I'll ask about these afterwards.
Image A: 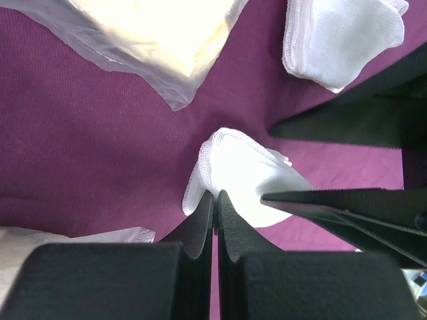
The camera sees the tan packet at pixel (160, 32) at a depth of 0.086 m.
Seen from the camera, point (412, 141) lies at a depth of 0.145 m.
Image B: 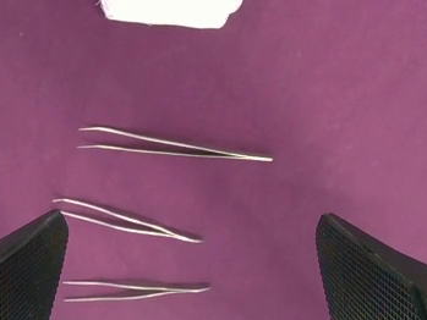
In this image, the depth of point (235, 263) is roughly 0.338 m.
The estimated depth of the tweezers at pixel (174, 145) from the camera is 0.294 m.
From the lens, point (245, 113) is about 0.293 m away.
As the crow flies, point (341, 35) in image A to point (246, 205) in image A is 0.103 m.
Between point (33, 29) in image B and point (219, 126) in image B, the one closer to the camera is point (33, 29) in image B.
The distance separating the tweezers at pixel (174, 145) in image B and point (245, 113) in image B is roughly 0.048 m.
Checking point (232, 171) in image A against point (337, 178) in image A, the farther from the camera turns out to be point (337, 178) in image A.
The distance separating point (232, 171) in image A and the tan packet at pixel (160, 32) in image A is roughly 0.075 m.
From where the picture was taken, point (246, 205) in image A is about 0.152 m away.
